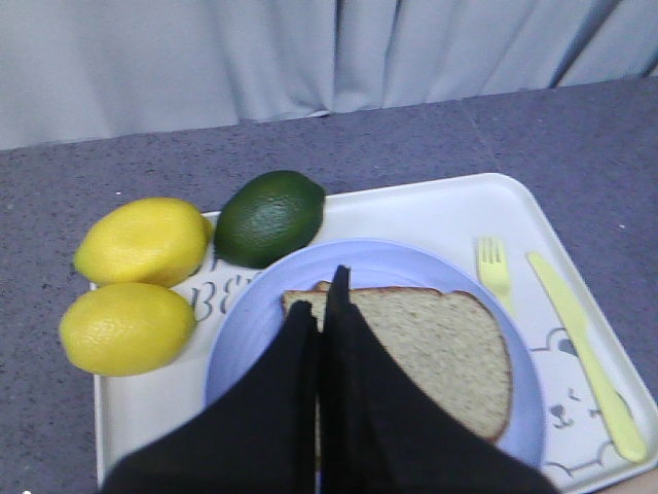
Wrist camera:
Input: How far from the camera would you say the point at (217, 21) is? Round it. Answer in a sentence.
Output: It's roughly 39 cm from the lens.
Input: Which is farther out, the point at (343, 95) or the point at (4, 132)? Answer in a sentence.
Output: The point at (343, 95) is further away.
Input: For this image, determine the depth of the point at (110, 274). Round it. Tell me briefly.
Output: Estimated at 32 cm.
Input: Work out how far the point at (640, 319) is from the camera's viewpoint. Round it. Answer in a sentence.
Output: The point at (640, 319) sits about 43 cm away.
